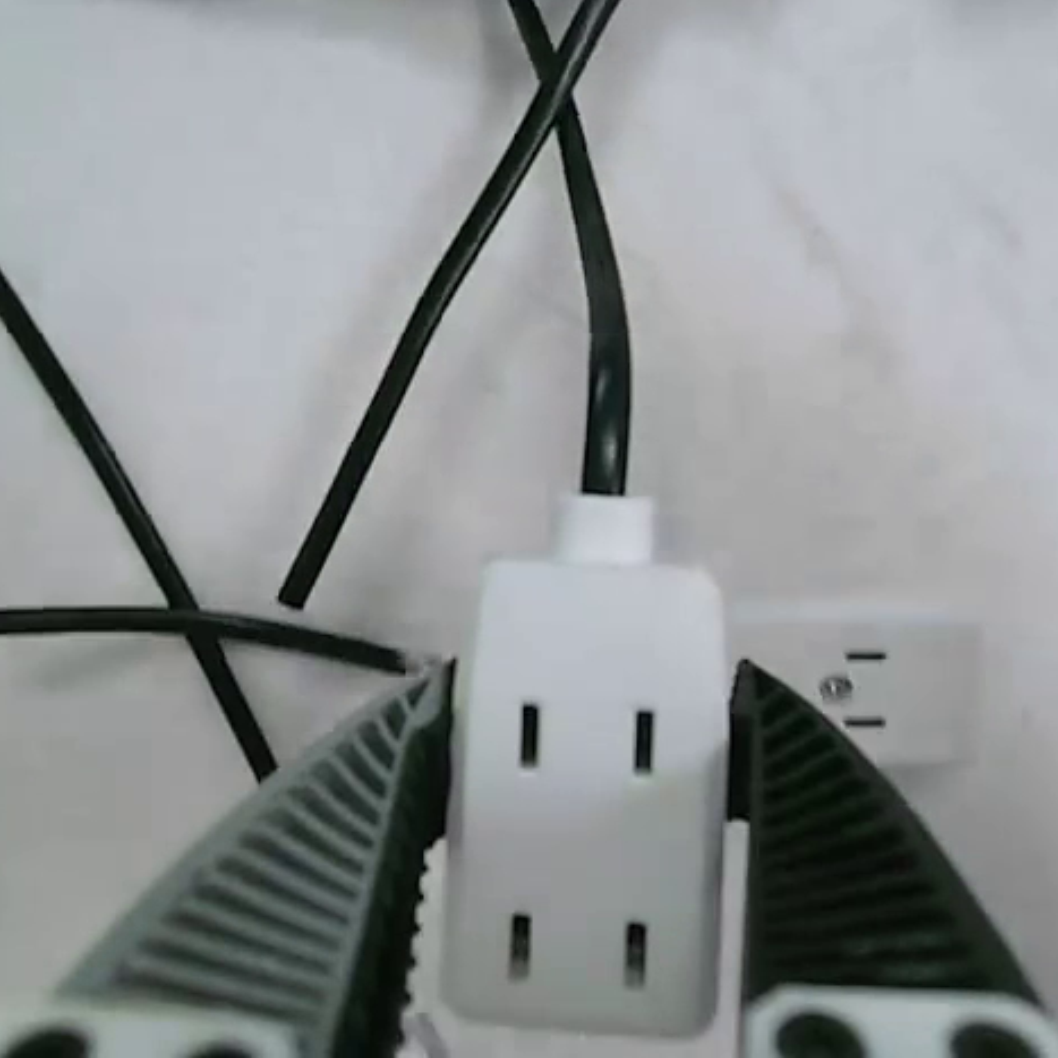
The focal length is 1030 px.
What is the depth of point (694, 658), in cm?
11.4
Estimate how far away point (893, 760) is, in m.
0.18
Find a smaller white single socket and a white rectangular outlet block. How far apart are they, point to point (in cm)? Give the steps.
Smaller white single socket: pixel (873, 685), depth ≈ 18.1 cm
White rectangular outlet block: pixel (585, 841), depth ≈ 11.2 cm
Gap in the image plane ≈ 5.5 cm
Depth gap = 18.1 - 11.2 = 6.9 cm
Straight-line distance = √(gap in the image plane² + depth gap²) = √(5.5² + 6.9²) = 8.8 cm
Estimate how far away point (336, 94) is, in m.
0.16
